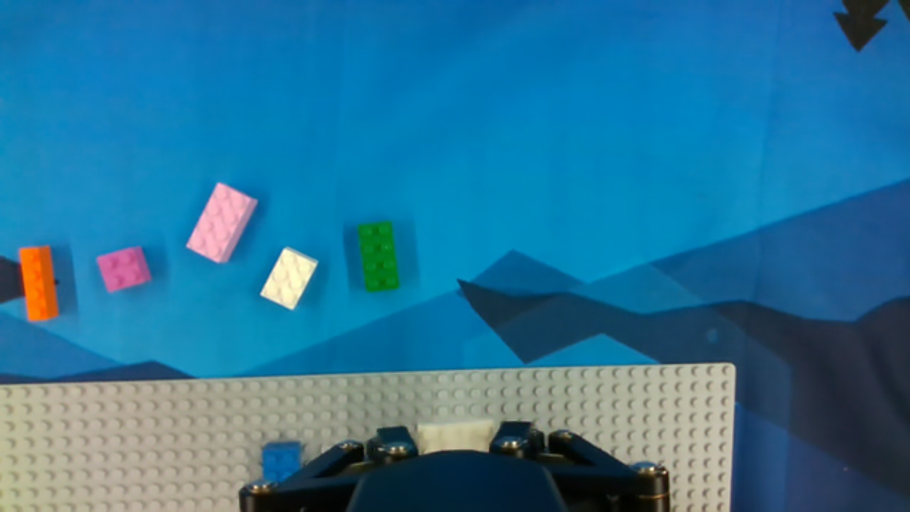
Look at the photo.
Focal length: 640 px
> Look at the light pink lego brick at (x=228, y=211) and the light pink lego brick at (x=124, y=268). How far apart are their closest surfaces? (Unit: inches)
1
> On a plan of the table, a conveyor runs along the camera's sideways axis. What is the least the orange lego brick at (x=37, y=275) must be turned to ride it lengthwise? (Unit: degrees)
86
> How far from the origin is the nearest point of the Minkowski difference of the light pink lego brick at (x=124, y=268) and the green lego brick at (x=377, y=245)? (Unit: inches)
4
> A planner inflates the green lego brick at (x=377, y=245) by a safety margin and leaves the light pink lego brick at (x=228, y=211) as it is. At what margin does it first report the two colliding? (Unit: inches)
2
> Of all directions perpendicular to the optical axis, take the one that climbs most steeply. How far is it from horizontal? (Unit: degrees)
6
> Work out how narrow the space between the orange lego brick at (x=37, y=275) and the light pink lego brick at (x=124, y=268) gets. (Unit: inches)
1
